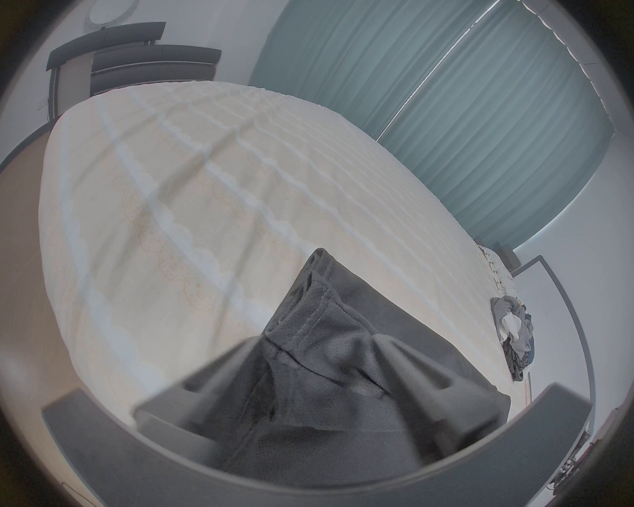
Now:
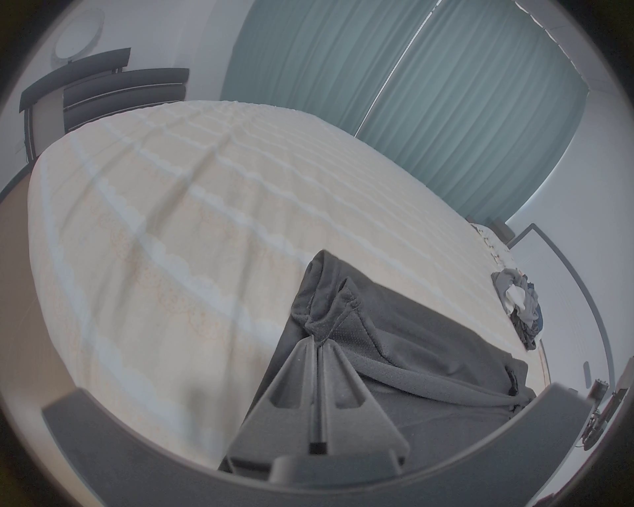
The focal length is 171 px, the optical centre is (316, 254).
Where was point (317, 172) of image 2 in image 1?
[332, 169]
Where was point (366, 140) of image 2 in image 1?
[387, 146]
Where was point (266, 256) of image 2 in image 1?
[269, 240]
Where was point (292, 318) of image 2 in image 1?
[285, 303]
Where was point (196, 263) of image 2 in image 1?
[201, 236]
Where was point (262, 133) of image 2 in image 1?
[284, 123]
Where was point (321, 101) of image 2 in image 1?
[347, 101]
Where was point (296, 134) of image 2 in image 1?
[317, 129]
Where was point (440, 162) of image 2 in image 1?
[457, 179]
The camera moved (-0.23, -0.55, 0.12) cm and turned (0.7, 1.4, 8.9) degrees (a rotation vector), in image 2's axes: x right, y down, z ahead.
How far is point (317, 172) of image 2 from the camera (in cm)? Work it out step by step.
Same point in image 1: (332, 169)
Lens distortion: small
With the camera's turn undone = (332, 169) rotated by (-0.7, -1.4, -8.9) degrees = (315, 171)
Disparity in x = 315 − 317 = -2 px, too small to triangulate
Depth ≈ 30.4 cm
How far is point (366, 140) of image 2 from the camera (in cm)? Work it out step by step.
Same point in image 1: (387, 146)
Lens distortion: too large to triangulate
Depth ≈ 129.9 cm
